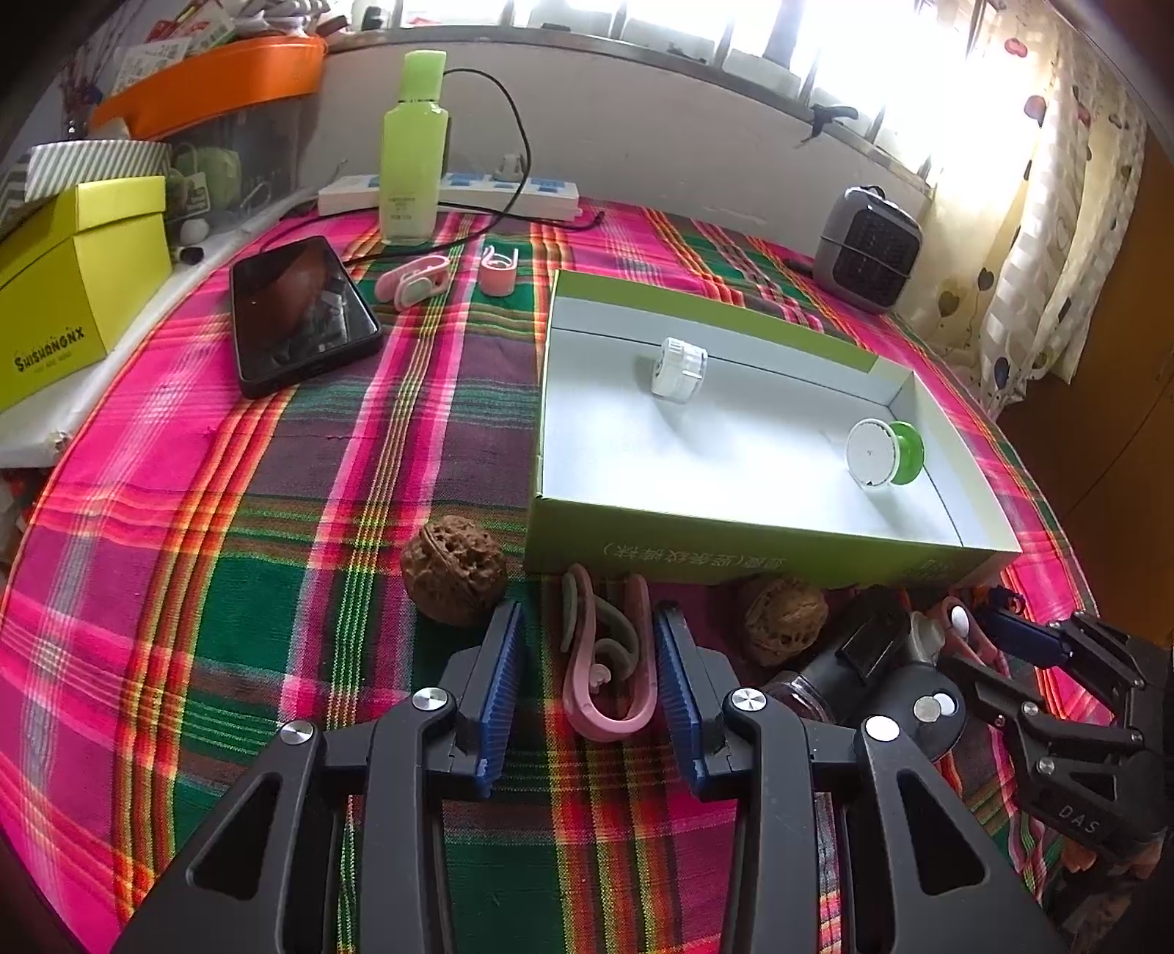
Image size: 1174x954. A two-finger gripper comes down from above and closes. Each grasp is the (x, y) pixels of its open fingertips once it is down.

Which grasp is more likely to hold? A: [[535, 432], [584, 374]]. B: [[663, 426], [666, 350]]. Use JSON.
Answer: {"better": "B", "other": "misses"}

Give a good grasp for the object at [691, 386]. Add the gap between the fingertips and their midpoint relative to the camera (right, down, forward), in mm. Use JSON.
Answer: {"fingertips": [[630, 365], [719, 407]], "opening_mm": 46, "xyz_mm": [41, -53, 204]}

